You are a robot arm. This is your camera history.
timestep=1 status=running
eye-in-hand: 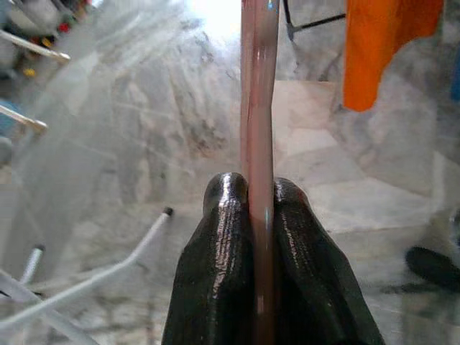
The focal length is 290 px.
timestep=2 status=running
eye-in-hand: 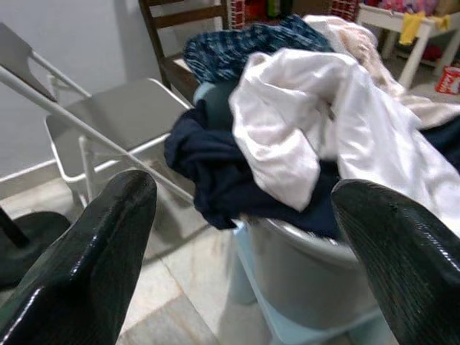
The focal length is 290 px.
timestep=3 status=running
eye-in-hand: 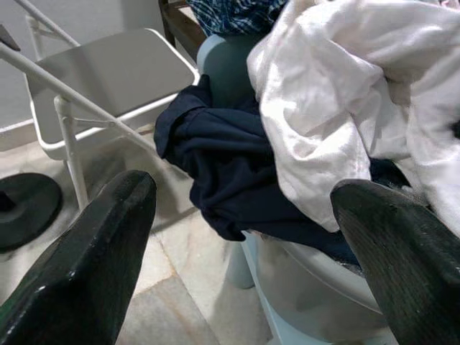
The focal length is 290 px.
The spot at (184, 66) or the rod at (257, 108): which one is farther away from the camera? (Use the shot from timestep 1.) Depth comparison of the spot at (184, 66) and the rod at (257, 108): the farther is the spot at (184, 66).
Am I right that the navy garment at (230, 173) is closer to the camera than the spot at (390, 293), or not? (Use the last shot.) no
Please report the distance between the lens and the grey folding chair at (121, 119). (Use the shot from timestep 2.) The distance between the camera and the grey folding chair at (121, 119) comes out to 0.869 m.
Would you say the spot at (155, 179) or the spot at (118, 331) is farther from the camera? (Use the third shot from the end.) Between the spot at (155, 179) and the spot at (118, 331), the one lying at greater depth is the spot at (155, 179).
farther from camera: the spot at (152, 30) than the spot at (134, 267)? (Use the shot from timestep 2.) yes
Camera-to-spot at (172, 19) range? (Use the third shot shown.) The estimated depth of the spot at (172, 19) from the camera is 0.945 m.
